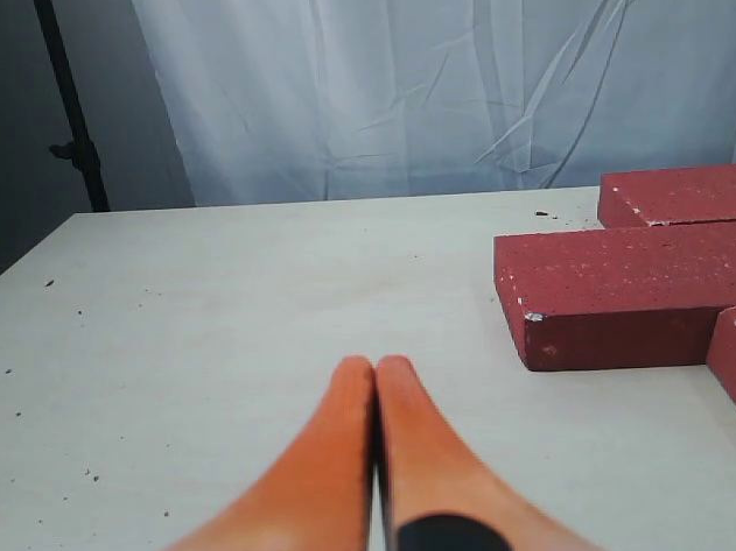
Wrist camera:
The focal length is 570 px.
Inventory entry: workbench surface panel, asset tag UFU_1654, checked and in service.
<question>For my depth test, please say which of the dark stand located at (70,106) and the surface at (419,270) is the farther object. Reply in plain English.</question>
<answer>Depth comparison of the dark stand located at (70,106) and the surface at (419,270): the farther is the dark stand located at (70,106).</answer>
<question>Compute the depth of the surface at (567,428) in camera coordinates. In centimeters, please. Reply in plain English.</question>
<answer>The scene depth at the surface at (567,428) is 36.5 cm.</answer>
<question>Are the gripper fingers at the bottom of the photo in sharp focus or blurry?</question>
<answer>Somewhat blurry</answer>
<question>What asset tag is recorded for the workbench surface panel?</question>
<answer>The recorded asset tag is UFU_1654.</answer>
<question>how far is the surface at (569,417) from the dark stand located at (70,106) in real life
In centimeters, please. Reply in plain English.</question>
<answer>The estimated distance from the surface at (569,417) to the dark stand located at (70,106) is 67.6 cm.</answer>
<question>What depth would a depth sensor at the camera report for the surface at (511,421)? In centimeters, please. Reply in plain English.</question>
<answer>The surface at (511,421) appears at a camera distance of 37.3 cm.</answer>
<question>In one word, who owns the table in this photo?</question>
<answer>Unknown; the photo can't tell who owns it.</answer>
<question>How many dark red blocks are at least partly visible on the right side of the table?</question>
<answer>There are three dark red blocks.</answer>
